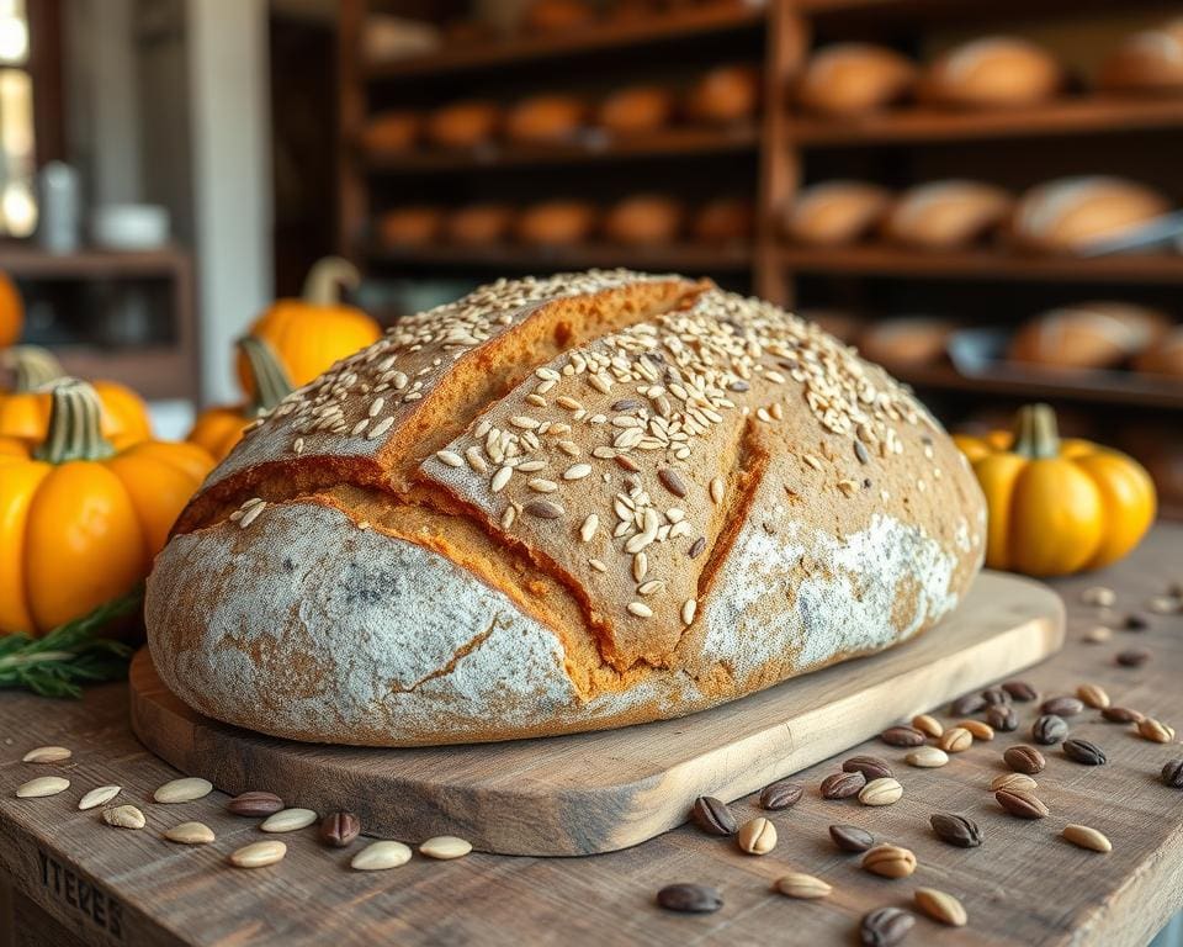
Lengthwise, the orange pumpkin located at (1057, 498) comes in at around 9.5 cm.
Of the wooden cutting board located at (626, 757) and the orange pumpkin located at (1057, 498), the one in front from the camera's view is the wooden cutting board.
